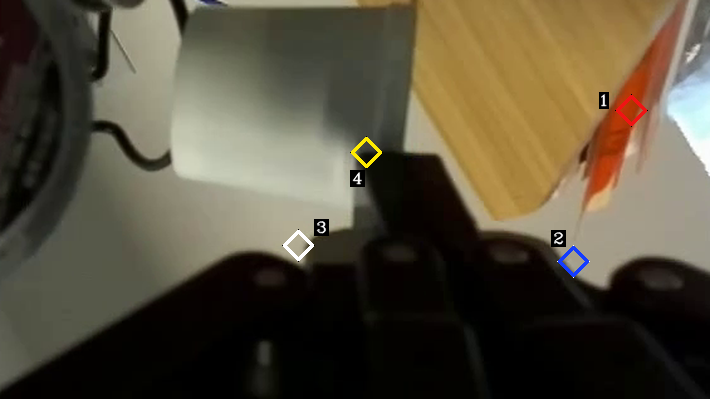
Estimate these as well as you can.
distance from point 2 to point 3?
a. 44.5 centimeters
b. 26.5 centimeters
b. 26.5 centimeters
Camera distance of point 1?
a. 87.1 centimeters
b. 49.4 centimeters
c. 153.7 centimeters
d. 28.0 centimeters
d. 28.0 centimeters
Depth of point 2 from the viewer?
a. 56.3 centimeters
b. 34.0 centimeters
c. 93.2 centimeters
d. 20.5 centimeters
c. 93.2 centimeters
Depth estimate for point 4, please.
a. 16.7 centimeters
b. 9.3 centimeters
a. 16.7 centimeters
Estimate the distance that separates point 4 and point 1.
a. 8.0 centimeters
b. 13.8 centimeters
b. 13.8 centimeters
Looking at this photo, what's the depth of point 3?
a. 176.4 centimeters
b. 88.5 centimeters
b. 88.5 centimeters
